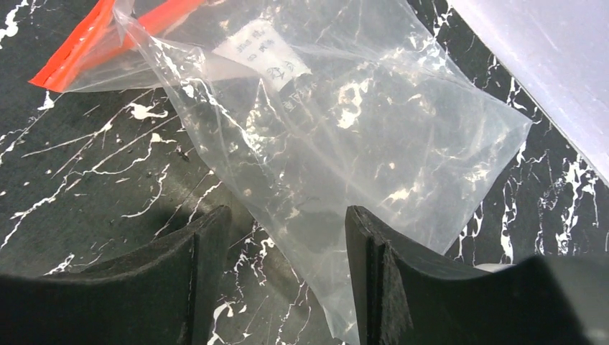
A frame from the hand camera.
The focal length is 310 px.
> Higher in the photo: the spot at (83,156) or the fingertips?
The spot at (83,156).
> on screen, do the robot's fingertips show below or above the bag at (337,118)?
Below.
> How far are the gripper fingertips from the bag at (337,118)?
Approx. 0.121 meters.
